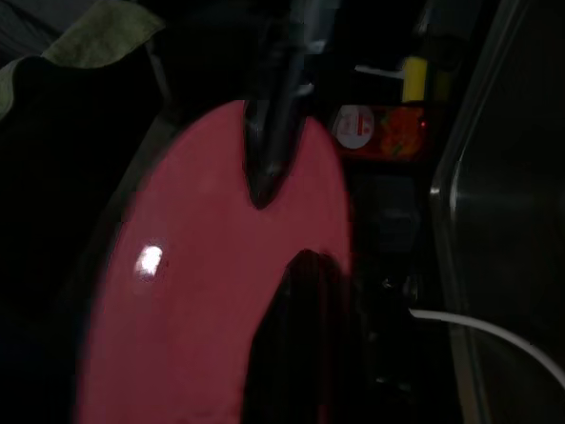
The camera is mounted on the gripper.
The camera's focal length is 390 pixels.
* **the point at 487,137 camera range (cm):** 49
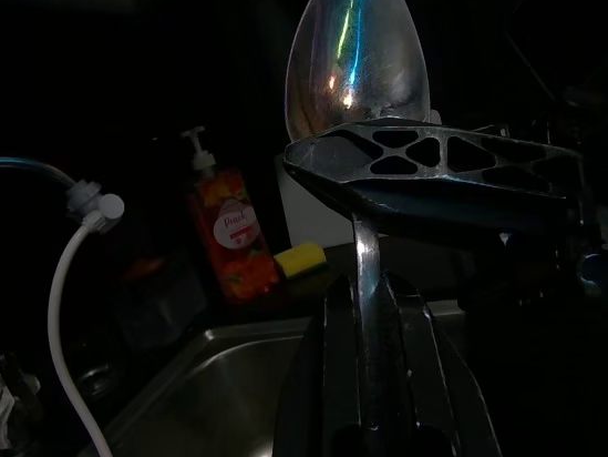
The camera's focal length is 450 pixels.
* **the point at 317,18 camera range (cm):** 15
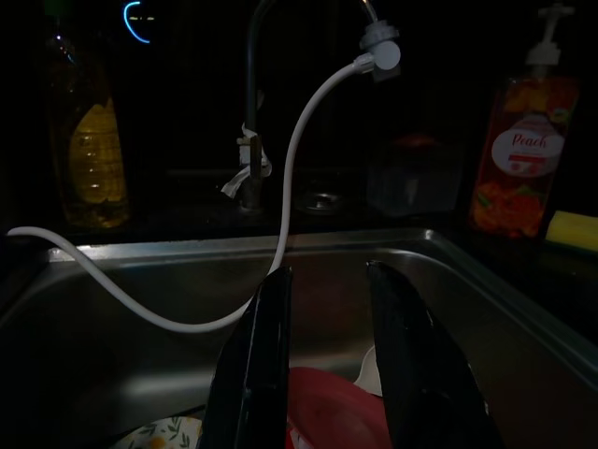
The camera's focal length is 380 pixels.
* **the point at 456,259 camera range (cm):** 48
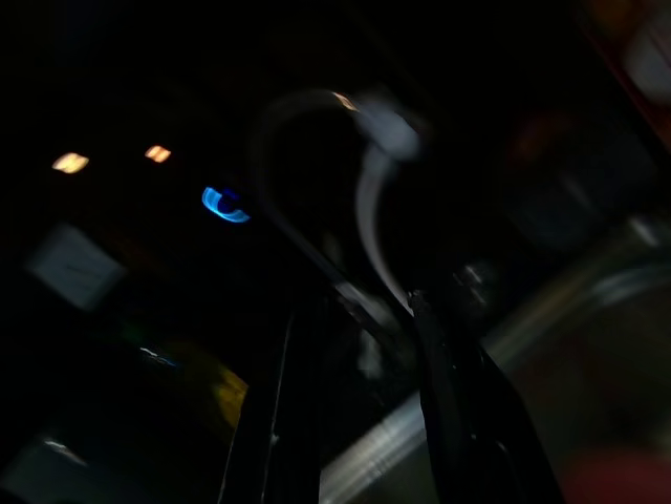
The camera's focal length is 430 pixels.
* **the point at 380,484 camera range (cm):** 44
